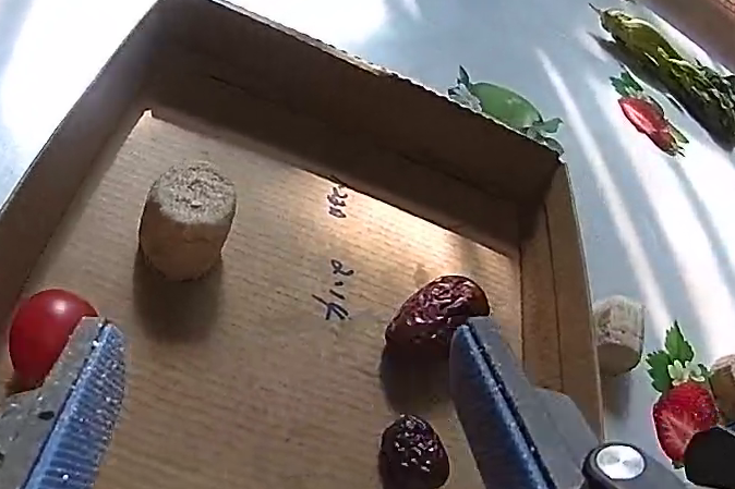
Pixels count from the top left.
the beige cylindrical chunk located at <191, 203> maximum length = 4.1 cm
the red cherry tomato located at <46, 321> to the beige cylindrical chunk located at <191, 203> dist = 6.4 cm
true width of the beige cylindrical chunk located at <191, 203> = 2.9 cm
